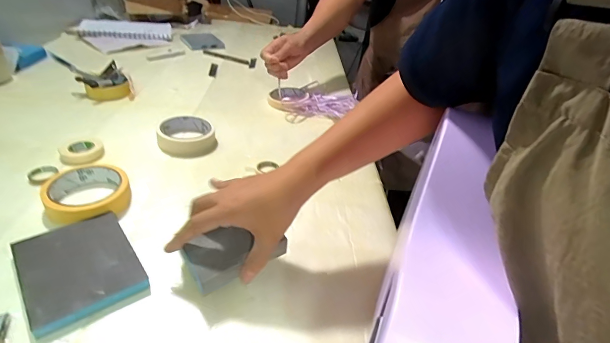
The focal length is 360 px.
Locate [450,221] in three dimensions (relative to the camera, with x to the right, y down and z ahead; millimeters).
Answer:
(100, 34, 247)

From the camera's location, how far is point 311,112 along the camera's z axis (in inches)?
29.34

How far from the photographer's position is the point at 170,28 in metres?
1.101

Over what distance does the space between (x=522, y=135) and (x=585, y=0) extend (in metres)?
0.062

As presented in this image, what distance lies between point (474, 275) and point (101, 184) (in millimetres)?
461

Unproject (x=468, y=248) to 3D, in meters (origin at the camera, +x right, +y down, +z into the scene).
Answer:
(0.107, 0.050, 0.236)

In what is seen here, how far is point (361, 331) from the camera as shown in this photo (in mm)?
349

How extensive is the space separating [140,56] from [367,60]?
606 mm

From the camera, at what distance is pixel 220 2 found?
4.399 feet

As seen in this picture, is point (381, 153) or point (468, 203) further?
point (381, 153)

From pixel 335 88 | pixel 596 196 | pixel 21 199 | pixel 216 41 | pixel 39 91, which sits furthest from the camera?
pixel 216 41

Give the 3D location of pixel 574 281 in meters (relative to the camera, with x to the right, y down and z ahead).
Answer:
(0.120, 0.049, 0.161)

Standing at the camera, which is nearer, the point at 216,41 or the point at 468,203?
the point at 468,203

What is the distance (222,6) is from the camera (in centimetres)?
134.6

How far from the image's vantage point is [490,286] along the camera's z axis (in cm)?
21.7

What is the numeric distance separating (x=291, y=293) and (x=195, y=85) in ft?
1.926

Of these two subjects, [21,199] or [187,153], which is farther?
[187,153]

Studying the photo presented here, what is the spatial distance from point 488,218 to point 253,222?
0.658 ft

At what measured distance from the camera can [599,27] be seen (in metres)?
0.145

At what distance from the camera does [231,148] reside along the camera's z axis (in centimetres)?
59.4

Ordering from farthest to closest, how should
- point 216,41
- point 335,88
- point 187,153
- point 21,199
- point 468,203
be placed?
point 216,41 → point 335,88 → point 187,153 → point 21,199 → point 468,203

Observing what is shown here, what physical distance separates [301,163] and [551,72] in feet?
0.758

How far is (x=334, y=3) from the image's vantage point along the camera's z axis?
0.824 metres
